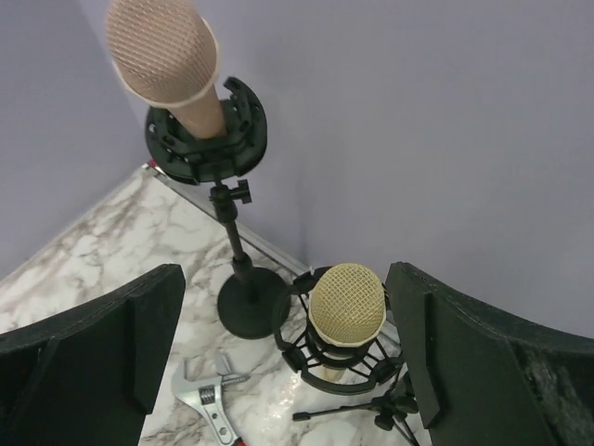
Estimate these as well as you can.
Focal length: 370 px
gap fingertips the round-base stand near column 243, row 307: 16 in
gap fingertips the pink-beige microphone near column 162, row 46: 4 in
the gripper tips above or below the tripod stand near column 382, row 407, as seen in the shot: above
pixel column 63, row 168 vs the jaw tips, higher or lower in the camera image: higher
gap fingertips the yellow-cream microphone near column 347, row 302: 3 in
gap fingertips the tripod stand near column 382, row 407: 14 in
